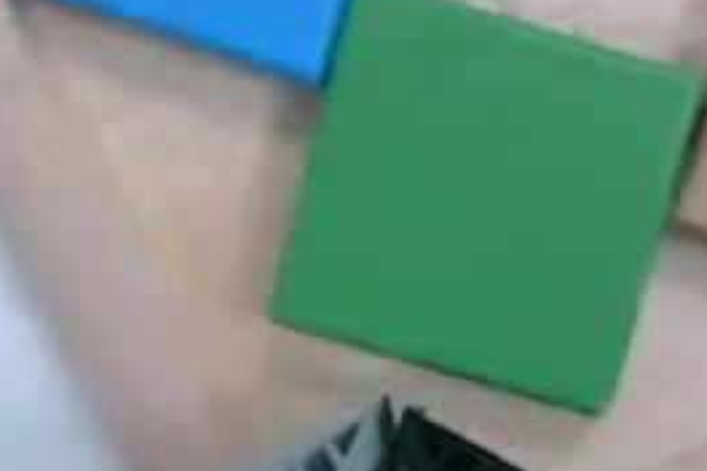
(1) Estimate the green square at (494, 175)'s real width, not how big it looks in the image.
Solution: About 3 centimetres, judging by the image.
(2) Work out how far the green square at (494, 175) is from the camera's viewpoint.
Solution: That's 12 centimetres.
